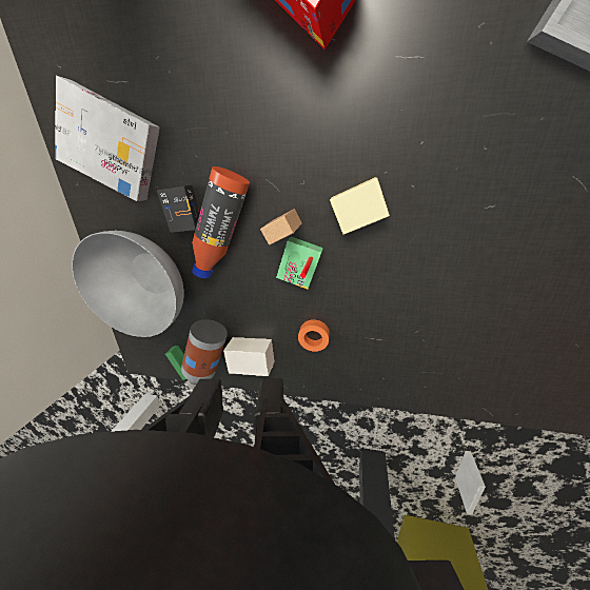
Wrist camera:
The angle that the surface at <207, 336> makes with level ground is 90 degrees.
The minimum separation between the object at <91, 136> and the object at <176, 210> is 27 millimeters.
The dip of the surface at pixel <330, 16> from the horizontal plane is 90 degrees.
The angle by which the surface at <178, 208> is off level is 0 degrees.
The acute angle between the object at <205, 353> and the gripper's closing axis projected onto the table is 69 degrees.
